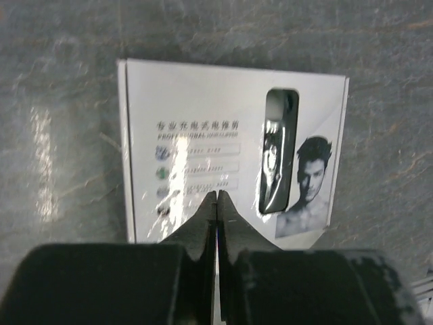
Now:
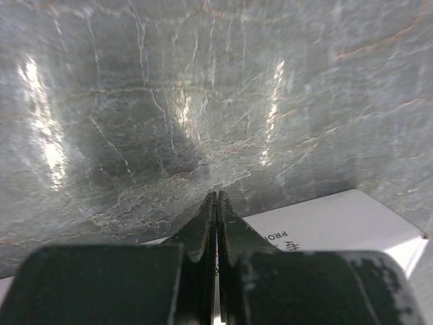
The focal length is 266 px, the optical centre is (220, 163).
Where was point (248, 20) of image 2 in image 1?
out of view
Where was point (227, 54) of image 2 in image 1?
out of view
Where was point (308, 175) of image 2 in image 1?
[284, 58]
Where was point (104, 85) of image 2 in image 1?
out of view
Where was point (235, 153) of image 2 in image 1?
[247, 29]
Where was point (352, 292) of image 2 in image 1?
on the gripper
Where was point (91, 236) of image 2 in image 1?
[177, 56]
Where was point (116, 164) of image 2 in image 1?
[195, 16]
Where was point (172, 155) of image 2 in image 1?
[219, 20]
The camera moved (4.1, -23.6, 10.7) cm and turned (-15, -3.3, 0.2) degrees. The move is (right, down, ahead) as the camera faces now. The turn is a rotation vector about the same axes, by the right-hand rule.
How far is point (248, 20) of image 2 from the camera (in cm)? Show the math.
In image 1: out of view, so can't triangulate
Depth ~ 12.6 cm
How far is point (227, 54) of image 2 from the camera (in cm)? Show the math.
In image 1: out of view, so can't triangulate
Depth ~ 13.0 cm
